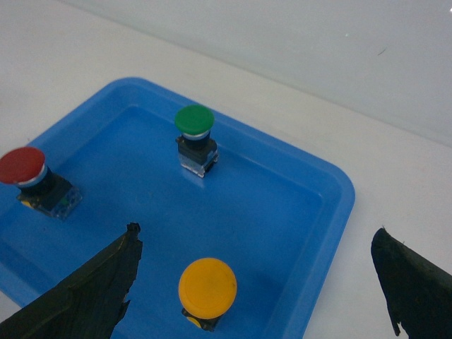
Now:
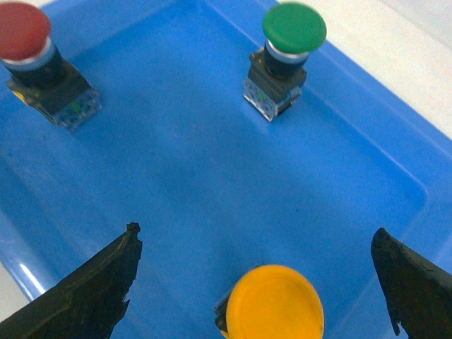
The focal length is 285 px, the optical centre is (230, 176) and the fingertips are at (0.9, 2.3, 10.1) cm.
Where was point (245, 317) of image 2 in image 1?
[188, 290]
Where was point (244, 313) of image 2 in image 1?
[187, 287]
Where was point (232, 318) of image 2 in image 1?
[181, 293]
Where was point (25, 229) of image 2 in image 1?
[42, 293]
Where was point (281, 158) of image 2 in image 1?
[216, 200]
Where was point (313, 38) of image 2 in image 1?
[207, 122]
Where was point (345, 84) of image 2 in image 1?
[246, 140]
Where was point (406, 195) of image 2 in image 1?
[307, 201]
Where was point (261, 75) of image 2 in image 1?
[186, 150]
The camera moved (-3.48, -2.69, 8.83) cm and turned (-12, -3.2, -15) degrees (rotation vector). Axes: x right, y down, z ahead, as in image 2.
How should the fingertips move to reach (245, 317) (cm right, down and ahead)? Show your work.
Same point in image 1: (188, 290)
Lens distortion: small
With the camera's turn undone = (188, 290) rotated by (12, 3.2, 15) degrees = (187, 214)
Parallax in y = 214 - 317 = -103 px
Pixels from centre = 214 - 176 = 38 px
Depth = (focal length * move down - pixels from centre * move ahead) / parallax = (285 * (-2.69) - 38 * 8.83) / (-103) = (-766.65 - 335.54) / (-103) = -1102.19 / (-103) = 10.7 cm
Right of the camera = (x - centre x) * depth / focal length = (245 - 230) * 10.7 / 285 = 0.6 cm
Down from the camera = (y - centre y) * depth / focal length = (317 - 176) * 10.7 / 285 = 5.3 cm
From the fingertips = (right, down, depth) - fingertips = (0.6, 5.3, 10.7) - (0.9, 2.3, 10.1) = (-0.3, 3.0, 0.6) cm
Would closing now pinch that exact spot? no
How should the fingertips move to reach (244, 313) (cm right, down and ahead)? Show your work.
Same point in image 1: (187, 287)
Lens distortion: small
With the camera's turn undone = (187, 287) rotated by (12, 3.2, 15) degrees = (187, 211)
Parallax in y = 211 - 313 = -102 px
Pixels from centre = 211 - 176 = 35 px
Depth = (focal length * move down - pixels from centre * move ahead) / parallax = (285 * (-2.69) - 35 * 8.83) / (-102) = (-766.65 - 309.05) / (-102) = -1075.7 / (-102) = 10.5 cm
Right of the camera = (x - centre x) * depth / focal length = (244 - 230) * 10.5 / 285 = 0.5 cm
Down from the camera = (y - centre y) * depth / focal length = (313 - 176) * 10.5 / 285 = 5.0 cm
From the fingertips = (right, down, depth) - fingertips = (0.5, 5.0, 10.5) - (0.9, 2.3, 10.1) = (-0.4, 2.7, 0.4) cm
Would closing now pinch that exact spot? no
